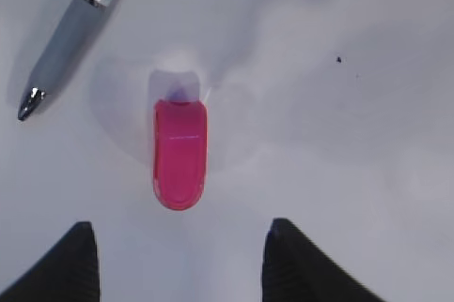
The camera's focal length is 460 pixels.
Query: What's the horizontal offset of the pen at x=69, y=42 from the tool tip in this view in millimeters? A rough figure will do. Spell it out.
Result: Forty millimetres to the left
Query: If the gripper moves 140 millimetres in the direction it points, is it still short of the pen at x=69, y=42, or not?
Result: No
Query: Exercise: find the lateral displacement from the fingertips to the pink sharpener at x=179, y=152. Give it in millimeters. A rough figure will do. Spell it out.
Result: One millimetre to the right
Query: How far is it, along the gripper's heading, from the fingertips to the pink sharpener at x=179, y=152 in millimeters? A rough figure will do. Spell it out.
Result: Forty-nine millimetres
